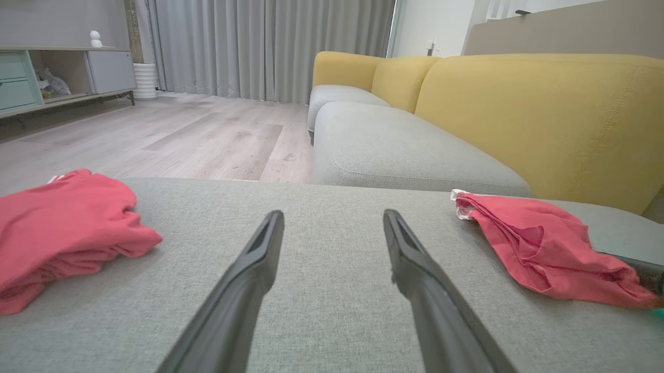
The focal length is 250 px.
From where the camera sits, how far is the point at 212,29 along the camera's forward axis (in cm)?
299.3

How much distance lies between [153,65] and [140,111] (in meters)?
0.693

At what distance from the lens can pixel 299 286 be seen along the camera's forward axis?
21.4 cm

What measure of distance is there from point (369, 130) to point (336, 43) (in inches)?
115.03

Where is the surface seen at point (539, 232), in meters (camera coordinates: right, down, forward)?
(0.193, 0.032, 0.230)

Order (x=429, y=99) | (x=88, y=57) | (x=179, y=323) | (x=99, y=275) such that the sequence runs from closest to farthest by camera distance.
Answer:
(x=179, y=323) → (x=99, y=275) → (x=429, y=99) → (x=88, y=57)

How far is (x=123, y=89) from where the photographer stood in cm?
216.2

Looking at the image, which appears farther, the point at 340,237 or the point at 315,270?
the point at 340,237

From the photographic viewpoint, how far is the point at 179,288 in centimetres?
20.1

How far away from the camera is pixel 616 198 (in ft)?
2.020

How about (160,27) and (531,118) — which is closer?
(531,118)

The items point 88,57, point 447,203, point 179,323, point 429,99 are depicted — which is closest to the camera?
point 179,323

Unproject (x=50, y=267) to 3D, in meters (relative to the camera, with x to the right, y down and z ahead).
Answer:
(-0.214, 0.052, 0.182)

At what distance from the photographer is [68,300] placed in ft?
0.598

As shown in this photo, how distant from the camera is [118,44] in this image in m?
2.455

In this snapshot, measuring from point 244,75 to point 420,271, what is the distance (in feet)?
12.298

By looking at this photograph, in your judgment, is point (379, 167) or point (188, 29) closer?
point (379, 167)

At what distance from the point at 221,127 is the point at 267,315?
210.8cm

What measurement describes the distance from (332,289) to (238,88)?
12.019 ft

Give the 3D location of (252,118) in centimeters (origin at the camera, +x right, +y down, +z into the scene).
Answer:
(-74.6, -75.9, 238.9)

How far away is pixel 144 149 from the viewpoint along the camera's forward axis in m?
1.440

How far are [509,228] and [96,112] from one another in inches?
113.65

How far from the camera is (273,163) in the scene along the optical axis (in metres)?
1.456
